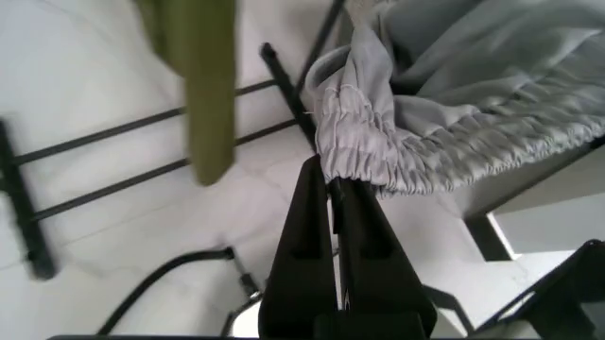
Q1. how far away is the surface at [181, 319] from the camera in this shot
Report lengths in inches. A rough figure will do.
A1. Estimated at 27 in.

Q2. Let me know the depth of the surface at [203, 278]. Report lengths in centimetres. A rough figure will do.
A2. Roughly 73 cm.

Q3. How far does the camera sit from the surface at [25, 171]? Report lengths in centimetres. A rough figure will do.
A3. Looks like 71 cm.

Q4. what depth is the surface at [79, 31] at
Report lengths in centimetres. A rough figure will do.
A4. Roughly 84 cm.

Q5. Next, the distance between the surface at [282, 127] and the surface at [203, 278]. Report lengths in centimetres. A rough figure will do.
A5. ~46 cm

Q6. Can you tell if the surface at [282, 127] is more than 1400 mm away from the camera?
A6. No.

